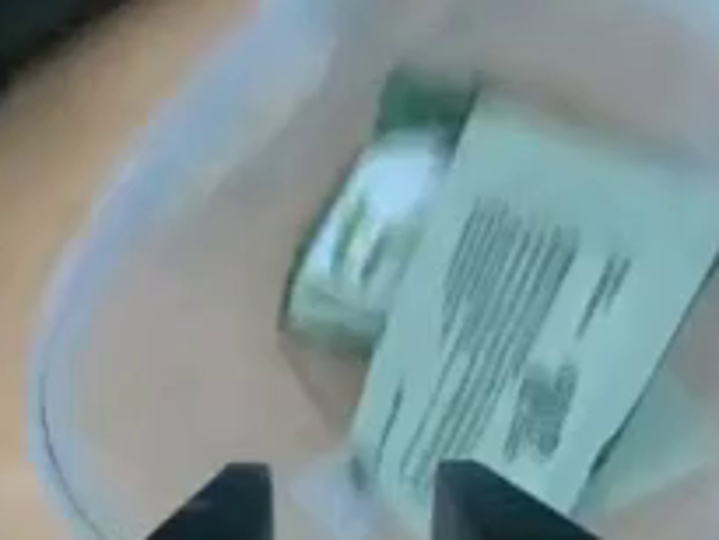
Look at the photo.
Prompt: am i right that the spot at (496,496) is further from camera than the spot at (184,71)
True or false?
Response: false

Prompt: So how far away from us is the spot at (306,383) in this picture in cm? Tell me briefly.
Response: About 16.7 cm.

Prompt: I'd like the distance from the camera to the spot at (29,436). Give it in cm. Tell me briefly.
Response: Around 17.2 cm.

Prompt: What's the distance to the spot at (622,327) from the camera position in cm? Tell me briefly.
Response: Around 15.2 cm.

